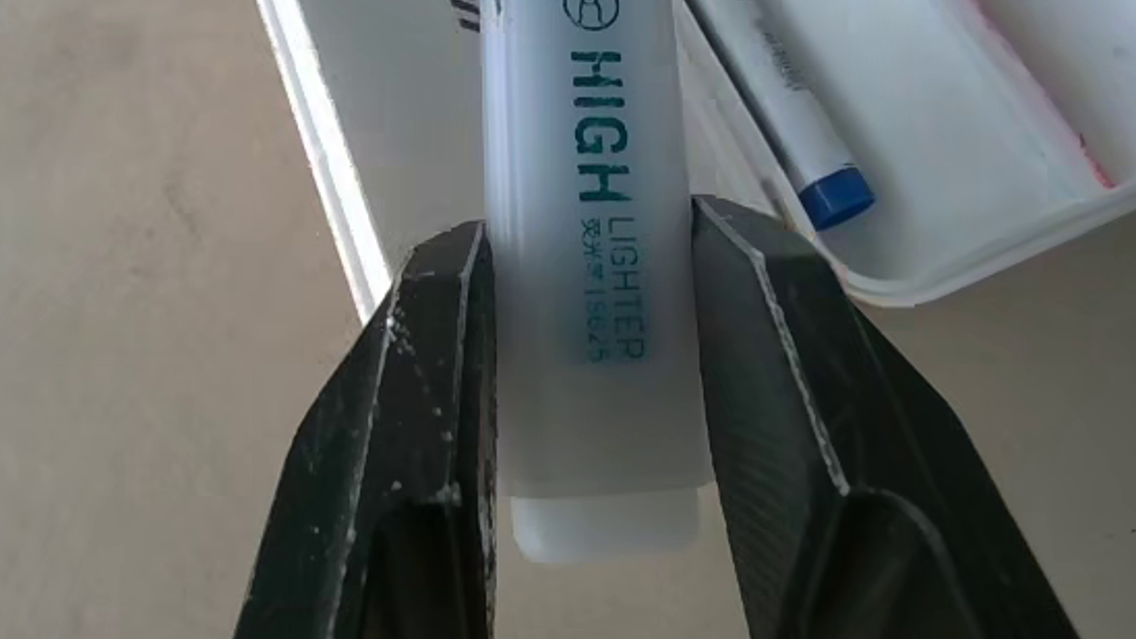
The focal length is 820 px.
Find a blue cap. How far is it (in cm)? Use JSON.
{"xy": [841, 197], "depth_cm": 15.5}
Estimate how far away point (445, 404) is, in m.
0.065
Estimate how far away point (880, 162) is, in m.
0.162
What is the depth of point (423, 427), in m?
0.063
